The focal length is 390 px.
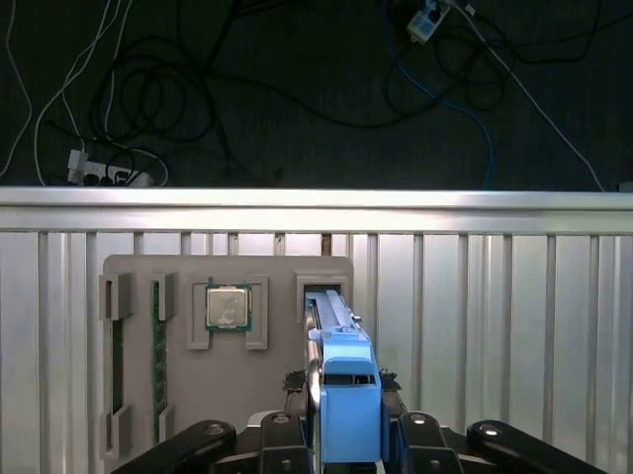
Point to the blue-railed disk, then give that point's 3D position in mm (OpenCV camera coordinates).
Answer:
(348, 407), at (11, 55, 130)

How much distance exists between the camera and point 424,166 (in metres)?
1.153

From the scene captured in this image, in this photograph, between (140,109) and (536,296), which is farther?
(140,109)

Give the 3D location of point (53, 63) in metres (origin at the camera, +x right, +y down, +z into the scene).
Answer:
(-0.765, -0.520, 1.128)

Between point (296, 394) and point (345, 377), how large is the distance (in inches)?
0.71

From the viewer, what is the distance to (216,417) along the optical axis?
0.326 meters

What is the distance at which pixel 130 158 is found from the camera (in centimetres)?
113.0

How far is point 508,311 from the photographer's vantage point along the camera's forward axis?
0.341 meters

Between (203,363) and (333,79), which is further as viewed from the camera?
(333,79)

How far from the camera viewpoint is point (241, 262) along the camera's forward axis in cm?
32.3

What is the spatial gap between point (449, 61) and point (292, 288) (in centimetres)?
108.5

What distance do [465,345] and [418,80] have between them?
0.999m

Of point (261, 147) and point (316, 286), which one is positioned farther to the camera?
point (261, 147)

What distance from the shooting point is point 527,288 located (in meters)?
0.341

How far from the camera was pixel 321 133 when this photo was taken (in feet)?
3.730

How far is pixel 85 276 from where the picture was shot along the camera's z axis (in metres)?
0.325

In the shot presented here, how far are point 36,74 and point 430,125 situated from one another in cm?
116.5

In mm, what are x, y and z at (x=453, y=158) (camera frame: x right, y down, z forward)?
(407, -247, 1157)
